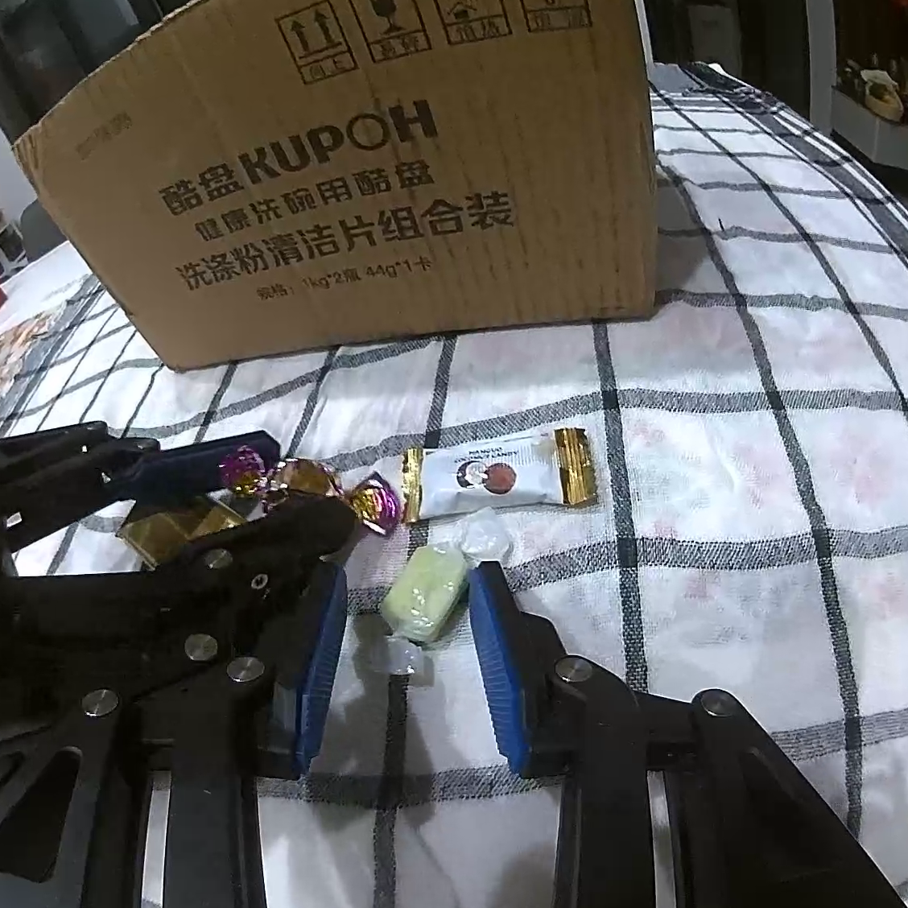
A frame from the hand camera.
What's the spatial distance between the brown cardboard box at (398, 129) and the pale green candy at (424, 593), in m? I'd say 0.129 metres.
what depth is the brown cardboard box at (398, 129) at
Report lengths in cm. The depth is 12.3 centimetres.
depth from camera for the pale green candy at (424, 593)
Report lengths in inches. About 4.8 inches.
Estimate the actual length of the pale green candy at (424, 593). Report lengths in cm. 2.6 centimetres or so.
